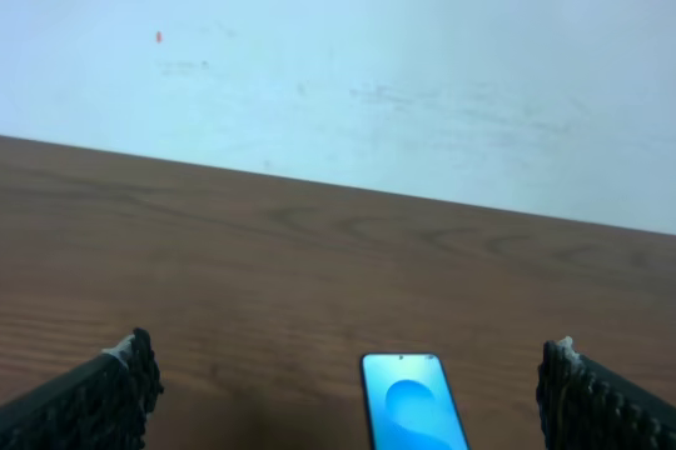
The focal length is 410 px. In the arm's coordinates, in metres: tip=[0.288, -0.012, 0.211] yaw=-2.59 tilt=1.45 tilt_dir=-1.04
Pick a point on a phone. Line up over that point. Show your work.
Phone: pixel (414, 420)
Going straight down, the gripper lands: below the picture
Gap right in the picture ≈ 0.090 m
Gap up in the picture ≈ 0.121 m
Picture right, in the arm's axes = (cos(yaw), sin(yaw)) = (cos(-2.59), sin(-2.59)) = (-0.852, -0.524)
Picture up, in the arm's axes = (-sin(yaw), cos(yaw)) = (0.524, -0.852)
Move = gap right * picture right + gap up * picture up = 0.090 * (-0.852, -0.524) + 0.121 * (0.524, -0.852) = (-0.013, -0.150) m
New position = tip + move = (0.288, -0.012) + (-0.013, -0.150) = (0.275, -0.162) m
Length of the move = sqrt((-0.013)^2 + (-0.150)^2) = 0.151 m
Lined up to begin with (within 0.02 m)? 0.151 >= 0.02, so no
